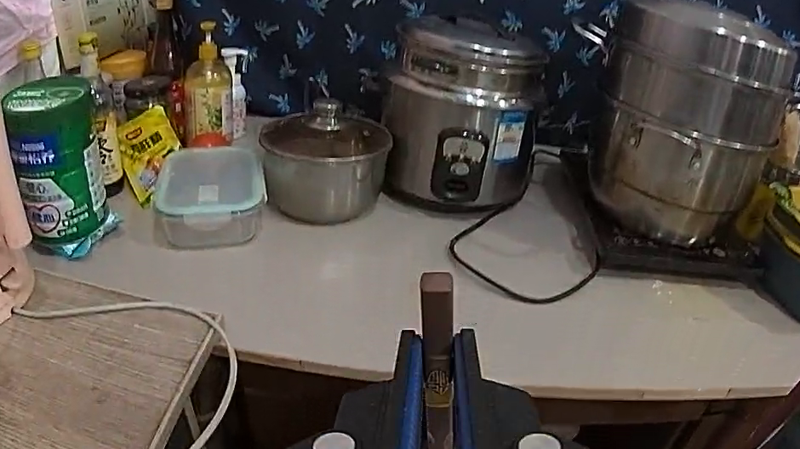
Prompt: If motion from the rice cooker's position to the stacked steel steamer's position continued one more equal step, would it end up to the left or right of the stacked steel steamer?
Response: Right.

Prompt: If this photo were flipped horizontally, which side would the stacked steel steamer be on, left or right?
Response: Left.

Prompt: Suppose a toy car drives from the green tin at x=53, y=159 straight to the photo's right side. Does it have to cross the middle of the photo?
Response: Yes.

